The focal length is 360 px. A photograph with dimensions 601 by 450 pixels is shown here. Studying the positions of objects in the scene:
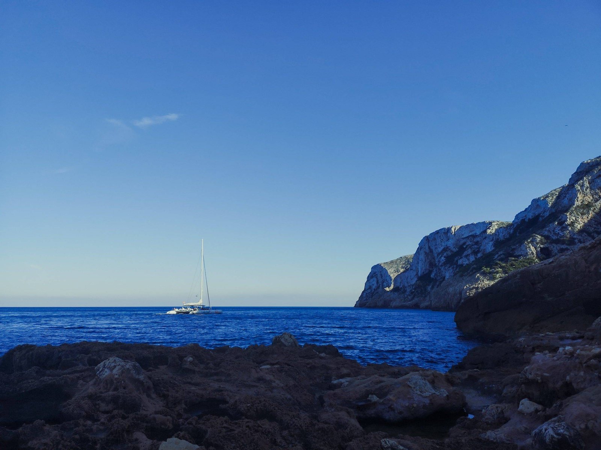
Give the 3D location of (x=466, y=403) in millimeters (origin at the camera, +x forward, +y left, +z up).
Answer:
(11875, -5398, -5826)

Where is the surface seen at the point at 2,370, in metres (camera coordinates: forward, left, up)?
(14.91, 12.18, -5.95)

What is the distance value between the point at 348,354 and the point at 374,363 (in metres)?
5.27

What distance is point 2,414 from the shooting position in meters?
8.85

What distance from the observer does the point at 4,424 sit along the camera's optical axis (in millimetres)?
8445

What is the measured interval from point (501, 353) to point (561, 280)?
16306 millimetres

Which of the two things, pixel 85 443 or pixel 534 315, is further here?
pixel 534 315

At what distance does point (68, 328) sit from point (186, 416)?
5556cm

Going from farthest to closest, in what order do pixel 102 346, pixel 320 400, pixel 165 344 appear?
pixel 165 344, pixel 102 346, pixel 320 400

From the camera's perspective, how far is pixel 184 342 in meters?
32.2

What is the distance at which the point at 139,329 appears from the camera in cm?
5138

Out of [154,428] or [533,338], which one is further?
[533,338]

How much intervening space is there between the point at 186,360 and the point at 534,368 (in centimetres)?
1238

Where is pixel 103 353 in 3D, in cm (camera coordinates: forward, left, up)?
(1476, 798, -519)

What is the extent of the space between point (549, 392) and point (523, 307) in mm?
28026

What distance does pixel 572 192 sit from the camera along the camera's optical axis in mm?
74750

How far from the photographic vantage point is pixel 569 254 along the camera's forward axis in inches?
1261

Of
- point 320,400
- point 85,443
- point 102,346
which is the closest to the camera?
point 85,443

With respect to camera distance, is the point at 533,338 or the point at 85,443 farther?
the point at 533,338

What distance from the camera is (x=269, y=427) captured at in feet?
28.3

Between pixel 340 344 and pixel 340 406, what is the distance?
71.6 ft

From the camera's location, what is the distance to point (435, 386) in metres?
12.0

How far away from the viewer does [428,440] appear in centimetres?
832
